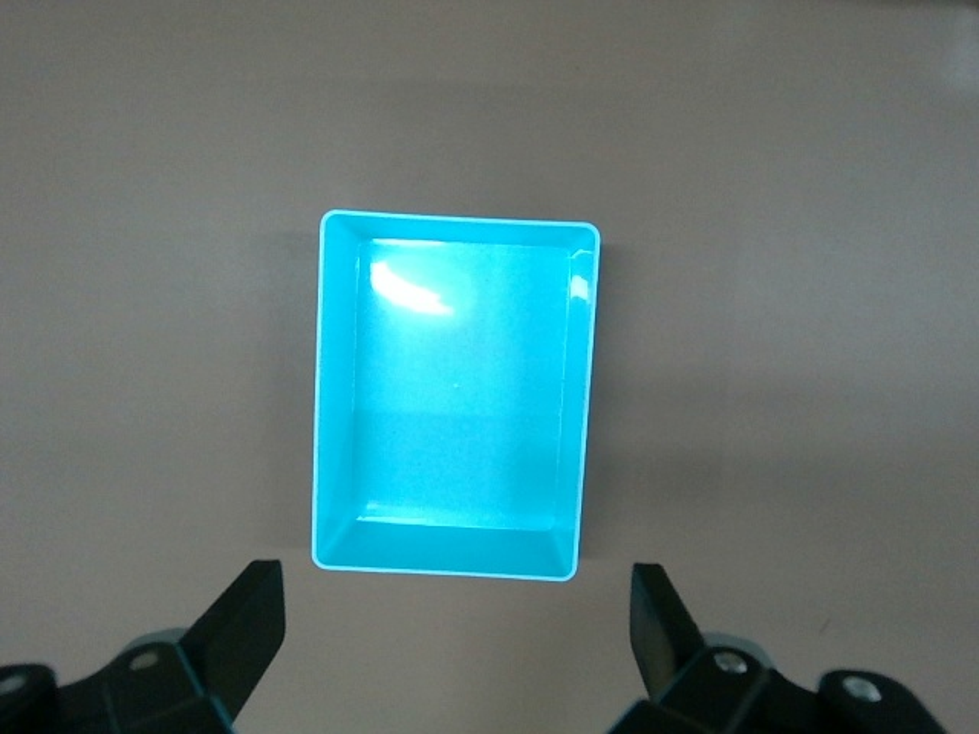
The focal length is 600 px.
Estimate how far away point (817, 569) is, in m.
0.642
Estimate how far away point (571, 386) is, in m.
0.588
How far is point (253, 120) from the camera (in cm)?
59.5
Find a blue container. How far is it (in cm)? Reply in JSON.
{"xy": [456, 335], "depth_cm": 61.7}
